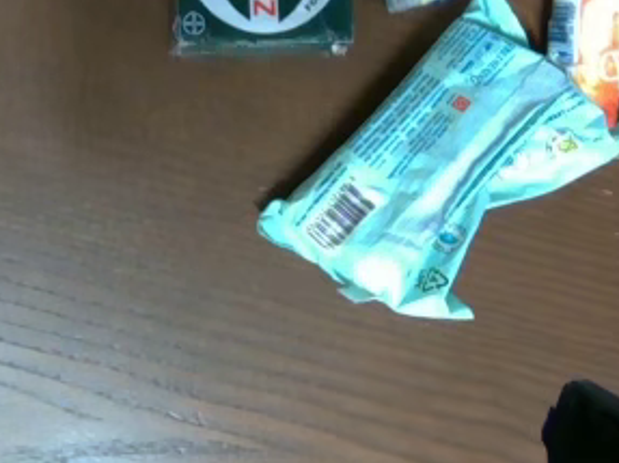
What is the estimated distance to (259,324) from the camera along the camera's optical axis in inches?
10.67

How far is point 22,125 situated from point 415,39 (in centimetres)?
15.3

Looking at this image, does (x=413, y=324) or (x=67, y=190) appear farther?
(x=413, y=324)

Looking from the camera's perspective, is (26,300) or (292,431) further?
(292,431)

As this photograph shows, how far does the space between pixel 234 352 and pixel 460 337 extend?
0.092 metres

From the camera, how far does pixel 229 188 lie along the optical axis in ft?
0.860

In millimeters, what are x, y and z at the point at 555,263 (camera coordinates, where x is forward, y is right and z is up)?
(304, 98, -12)

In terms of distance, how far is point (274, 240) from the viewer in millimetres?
261

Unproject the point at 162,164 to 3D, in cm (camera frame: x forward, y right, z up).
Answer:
(25.4, -5.5, 2.5)

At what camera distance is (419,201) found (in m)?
0.246

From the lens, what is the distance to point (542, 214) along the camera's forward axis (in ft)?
0.984

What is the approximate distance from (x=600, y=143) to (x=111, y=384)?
0.193m

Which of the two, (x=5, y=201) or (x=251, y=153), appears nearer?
(x=5, y=201)

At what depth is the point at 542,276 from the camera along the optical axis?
0.303 meters

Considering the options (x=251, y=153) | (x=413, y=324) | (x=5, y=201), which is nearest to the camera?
(x=5, y=201)

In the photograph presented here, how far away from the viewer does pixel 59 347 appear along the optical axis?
250mm

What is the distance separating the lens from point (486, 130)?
9.87 inches

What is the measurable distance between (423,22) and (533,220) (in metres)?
0.092

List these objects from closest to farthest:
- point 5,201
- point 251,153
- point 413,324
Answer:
1. point 5,201
2. point 251,153
3. point 413,324

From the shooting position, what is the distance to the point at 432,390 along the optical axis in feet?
0.966

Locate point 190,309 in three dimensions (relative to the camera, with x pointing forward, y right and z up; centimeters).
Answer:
(26.3, -4.5, -2.9)

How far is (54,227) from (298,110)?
10.1 centimetres

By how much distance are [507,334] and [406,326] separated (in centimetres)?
4.4
